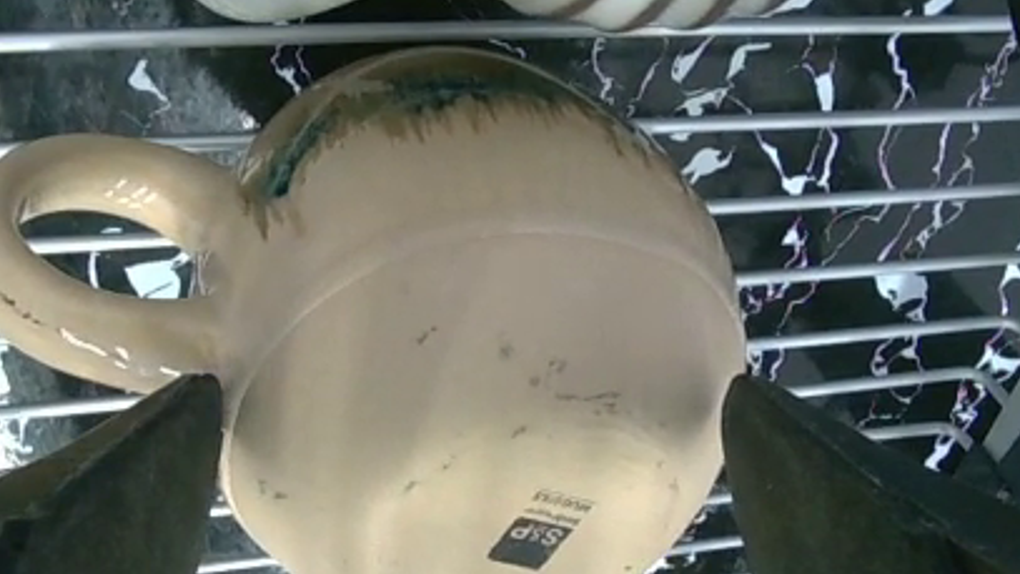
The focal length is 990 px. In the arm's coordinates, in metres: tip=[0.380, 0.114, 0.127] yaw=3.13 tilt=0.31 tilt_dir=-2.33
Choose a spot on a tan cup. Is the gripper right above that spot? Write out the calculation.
Tan cup: pixel (462, 314)
Spot straight below the gripper: (469, 396)
Offset right in the picture ~ -0.001 m
Offset up in the picture ~ 0.017 m
Picture right, in the arm's axes = (cos(yaw), sin(yaw)) = (cos(3.13), sin(3.13)) = (-1.000, 0.012)
Picture up, in the arm's axes = (-sin(yaw), cos(yaw)) = (-0.012, -1.000)
Move = offset right * picture right + offset up * picture up = -0.001 * (-1.000, 0.012) + 0.017 * (-0.012, -1.000) = (0.001, -0.017) m
New position = tip + move = (0.380, 0.114) + (0.001, -0.017) = (0.381, 0.097) m
Length of the move = sqrt(0.001**2 + (-0.017)**2) = 0.017 m
Lined up (within 0.02 m)? 0.017 < 0.02, so yes
